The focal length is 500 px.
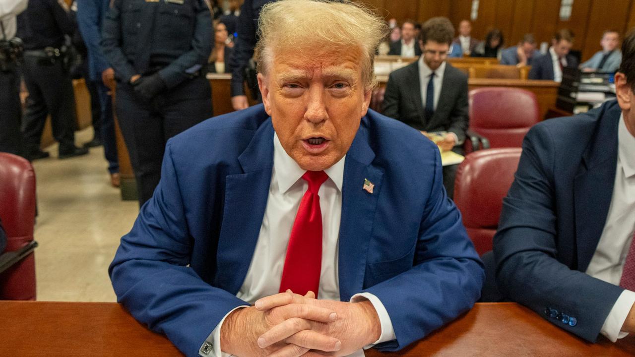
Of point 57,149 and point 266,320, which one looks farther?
point 57,149

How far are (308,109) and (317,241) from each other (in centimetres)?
33

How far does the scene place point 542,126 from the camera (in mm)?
1440

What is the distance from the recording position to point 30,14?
4.41m

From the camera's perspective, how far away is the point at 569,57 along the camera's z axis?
26.2ft

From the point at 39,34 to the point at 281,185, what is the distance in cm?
432

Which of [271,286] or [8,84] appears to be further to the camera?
[8,84]

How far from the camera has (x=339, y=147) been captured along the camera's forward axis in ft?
3.70

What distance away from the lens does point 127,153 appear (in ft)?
13.3

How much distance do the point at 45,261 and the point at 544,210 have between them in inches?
117

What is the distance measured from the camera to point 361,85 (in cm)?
114

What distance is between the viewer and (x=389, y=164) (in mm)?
1269

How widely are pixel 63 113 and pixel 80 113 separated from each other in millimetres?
1857

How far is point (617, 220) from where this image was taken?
1.37 meters

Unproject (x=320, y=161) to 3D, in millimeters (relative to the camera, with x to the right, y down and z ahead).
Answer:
(6, -38, 1140)

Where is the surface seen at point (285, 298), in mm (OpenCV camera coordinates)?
(-63, 237, 992)

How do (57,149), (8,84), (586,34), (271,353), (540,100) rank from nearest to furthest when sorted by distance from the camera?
(271,353), (8,84), (540,100), (57,149), (586,34)

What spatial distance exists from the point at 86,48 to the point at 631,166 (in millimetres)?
5603

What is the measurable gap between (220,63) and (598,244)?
5466 mm

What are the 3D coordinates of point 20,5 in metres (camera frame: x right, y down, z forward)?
(-1.89, -1.10, 3.21)

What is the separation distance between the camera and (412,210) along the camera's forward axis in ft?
4.06

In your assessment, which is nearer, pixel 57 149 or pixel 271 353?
pixel 271 353

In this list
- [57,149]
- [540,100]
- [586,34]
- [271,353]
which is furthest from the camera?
[586,34]
